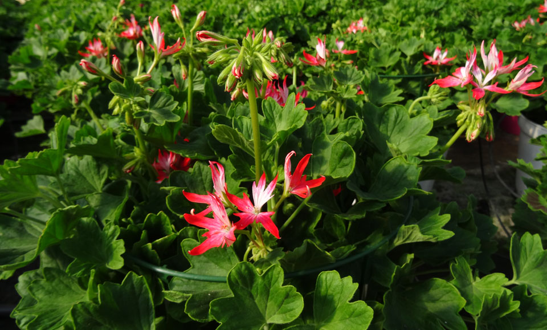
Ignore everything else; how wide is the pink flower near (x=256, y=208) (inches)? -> Around 1.6 in.
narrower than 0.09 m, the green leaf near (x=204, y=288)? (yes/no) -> Yes.
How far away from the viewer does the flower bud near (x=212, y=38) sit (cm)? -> Around 47.8 cm.
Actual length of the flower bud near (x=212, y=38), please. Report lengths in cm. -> Around 3.2 cm.
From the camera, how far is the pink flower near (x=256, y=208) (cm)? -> Around 47.4 cm.
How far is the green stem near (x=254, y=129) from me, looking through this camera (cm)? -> Around 48.9 cm.
